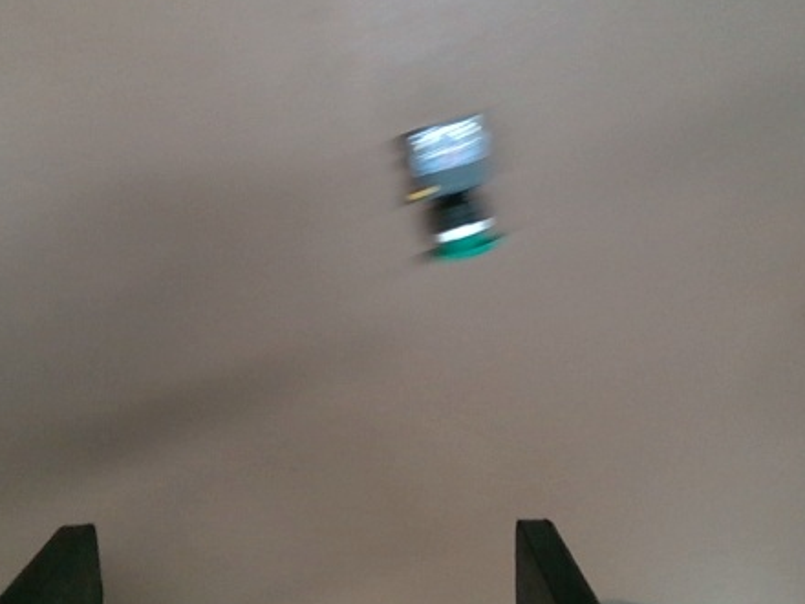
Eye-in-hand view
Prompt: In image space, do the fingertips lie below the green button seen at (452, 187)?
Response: yes

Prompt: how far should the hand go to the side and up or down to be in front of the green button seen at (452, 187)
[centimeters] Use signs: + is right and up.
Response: (+6.9, +8.1)

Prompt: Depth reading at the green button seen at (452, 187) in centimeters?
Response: 40.5

